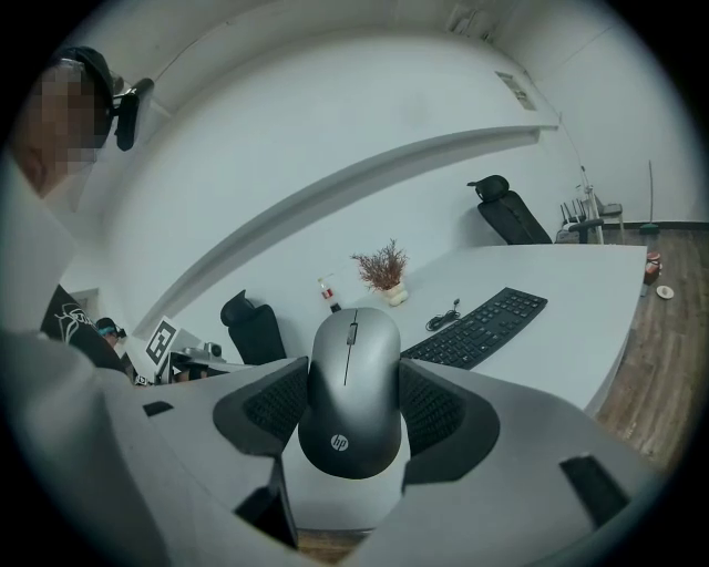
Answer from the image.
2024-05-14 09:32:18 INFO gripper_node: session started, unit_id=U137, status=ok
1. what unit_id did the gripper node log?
U137
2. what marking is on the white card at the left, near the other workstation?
a black and white square fiducial-style marker
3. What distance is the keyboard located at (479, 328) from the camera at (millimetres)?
302 mm or so.
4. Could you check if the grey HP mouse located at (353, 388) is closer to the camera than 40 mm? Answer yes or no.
No.
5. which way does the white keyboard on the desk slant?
the keyboard is black, not white; its right end slants up in the image
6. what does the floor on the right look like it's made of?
wood, or a wood-look material
